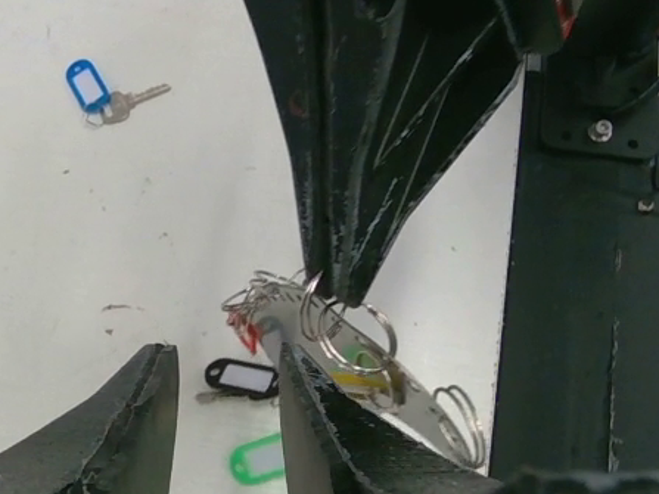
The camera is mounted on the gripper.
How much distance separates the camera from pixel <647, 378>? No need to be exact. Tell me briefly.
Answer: Roughly 387 mm.
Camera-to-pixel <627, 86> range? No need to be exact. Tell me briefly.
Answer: I'd estimate 449 mm.
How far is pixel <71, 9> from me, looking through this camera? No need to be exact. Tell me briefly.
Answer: 476 mm.
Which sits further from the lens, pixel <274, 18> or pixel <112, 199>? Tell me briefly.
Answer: Pixel <112, 199> is farther.
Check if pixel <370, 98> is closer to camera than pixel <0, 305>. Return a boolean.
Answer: true
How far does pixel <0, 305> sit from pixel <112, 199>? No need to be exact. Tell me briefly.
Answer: ~101 mm
